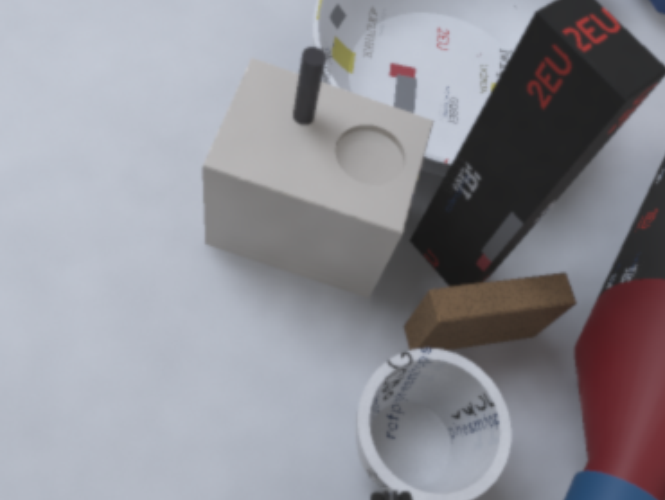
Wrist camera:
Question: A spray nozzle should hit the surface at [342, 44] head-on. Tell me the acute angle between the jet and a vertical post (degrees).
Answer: 40 deg

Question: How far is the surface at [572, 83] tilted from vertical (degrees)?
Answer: 0 deg

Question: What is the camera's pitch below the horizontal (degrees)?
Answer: 62 deg

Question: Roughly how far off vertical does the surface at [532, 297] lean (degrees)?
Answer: 88 deg

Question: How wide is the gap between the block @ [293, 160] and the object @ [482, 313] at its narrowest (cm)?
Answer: 2 centimeters

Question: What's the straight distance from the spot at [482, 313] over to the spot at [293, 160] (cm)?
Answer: 8 centimeters

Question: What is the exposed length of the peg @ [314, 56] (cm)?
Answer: 3 centimeters

